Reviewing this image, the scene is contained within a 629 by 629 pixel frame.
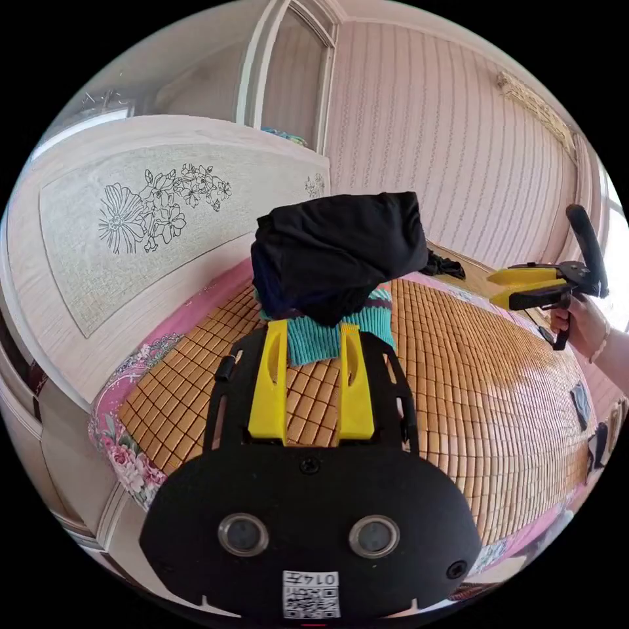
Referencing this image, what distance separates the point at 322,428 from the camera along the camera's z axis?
0.979 ft

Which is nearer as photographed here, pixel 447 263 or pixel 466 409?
pixel 466 409

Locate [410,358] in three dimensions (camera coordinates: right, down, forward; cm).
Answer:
(24.1, 9.7, 43.7)

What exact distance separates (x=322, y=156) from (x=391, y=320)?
1.499m

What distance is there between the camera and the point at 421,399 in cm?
35.0

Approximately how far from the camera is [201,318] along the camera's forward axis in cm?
46.1

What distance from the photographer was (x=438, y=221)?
1.395m

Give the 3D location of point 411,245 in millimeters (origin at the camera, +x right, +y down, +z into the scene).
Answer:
(176, -142, 304)

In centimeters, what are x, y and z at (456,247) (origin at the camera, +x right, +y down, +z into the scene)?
(140.1, -74.2, 146.0)

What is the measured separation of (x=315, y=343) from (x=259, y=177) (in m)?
0.746

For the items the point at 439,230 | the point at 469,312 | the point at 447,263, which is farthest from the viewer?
the point at 439,230

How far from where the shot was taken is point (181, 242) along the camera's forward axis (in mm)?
416

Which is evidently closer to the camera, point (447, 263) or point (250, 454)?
point (250, 454)

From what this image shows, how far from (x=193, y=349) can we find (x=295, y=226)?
1.187 feet

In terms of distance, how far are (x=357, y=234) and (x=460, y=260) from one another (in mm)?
1573

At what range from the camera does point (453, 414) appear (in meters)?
0.318

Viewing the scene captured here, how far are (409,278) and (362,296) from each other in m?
0.557

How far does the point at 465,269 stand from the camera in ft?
3.651

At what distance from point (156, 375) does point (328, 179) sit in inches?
73.93

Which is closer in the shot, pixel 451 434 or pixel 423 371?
pixel 451 434

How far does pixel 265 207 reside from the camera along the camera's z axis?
743 millimetres

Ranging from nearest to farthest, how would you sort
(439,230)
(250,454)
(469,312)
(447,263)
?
1. (250,454)
2. (469,312)
3. (447,263)
4. (439,230)

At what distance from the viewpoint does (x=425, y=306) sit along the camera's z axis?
2.069 ft
